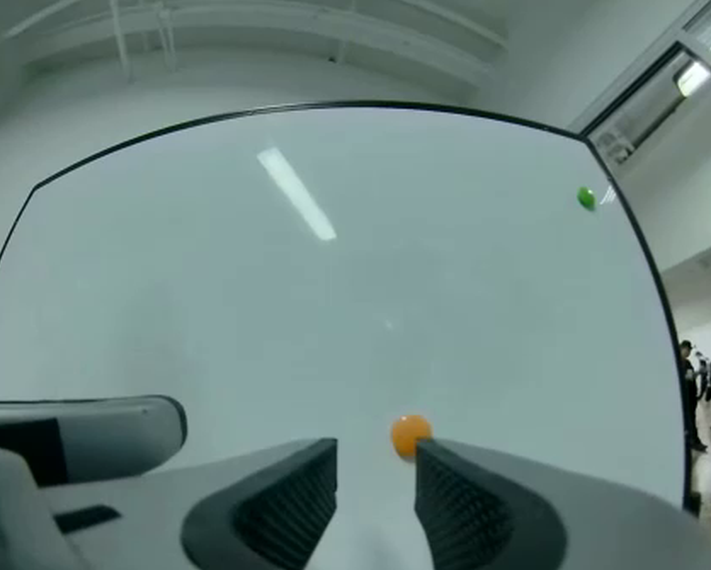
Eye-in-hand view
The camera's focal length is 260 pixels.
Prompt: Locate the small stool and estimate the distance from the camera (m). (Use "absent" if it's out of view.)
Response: absent

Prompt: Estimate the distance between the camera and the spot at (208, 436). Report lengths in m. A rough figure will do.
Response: Close to 0.17m.

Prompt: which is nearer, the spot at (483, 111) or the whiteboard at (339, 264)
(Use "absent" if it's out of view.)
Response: Closer: the whiteboard at (339, 264)

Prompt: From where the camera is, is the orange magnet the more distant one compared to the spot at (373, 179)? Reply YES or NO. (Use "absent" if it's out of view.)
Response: NO

